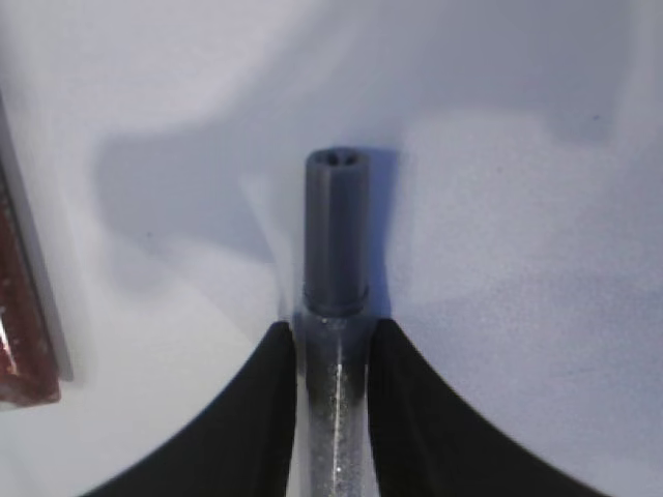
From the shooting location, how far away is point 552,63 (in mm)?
93

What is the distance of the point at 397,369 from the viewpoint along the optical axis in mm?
93

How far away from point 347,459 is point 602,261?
75mm

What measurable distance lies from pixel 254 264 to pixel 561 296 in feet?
0.23

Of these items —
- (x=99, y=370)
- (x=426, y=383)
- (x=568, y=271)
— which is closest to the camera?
(x=426, y=383)

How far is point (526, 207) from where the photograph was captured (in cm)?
10.6

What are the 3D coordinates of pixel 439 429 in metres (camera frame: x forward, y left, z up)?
(0.075, -0.015, -0.029)

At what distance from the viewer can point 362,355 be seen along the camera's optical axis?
114 millimetres

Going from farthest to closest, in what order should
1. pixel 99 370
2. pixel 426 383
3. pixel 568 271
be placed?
pixel 99 370, pixel 568 271, pixel 426 383

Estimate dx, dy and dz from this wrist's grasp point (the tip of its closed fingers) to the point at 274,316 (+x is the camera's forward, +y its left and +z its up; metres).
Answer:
(0.002, 0.013, 0.004)

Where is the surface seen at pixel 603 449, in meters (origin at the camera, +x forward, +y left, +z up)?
(0.135, -0.071, -0.058)

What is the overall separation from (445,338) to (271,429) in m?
0.06

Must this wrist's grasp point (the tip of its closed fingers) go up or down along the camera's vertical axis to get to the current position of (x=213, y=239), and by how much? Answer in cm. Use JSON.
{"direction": "up", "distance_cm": 2.3}

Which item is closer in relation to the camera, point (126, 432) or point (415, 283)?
point (415, 283)

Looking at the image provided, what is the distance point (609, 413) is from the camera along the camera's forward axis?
0.426ft

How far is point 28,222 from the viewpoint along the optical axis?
115 mm

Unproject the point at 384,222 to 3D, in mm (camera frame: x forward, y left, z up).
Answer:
(110, -11, 2)

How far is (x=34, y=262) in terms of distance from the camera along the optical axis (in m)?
0.12

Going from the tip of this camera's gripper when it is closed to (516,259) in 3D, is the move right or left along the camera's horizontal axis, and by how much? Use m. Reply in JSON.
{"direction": "right", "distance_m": 0.041}

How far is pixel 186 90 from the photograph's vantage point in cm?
10.0

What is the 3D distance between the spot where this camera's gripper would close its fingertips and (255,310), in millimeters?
19

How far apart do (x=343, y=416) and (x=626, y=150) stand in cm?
8.2

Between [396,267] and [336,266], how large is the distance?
0.061ft

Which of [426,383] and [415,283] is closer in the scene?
[426,383]

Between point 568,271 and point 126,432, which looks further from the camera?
point 126,432

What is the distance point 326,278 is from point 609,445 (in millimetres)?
93

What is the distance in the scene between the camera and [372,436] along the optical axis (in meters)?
0.11
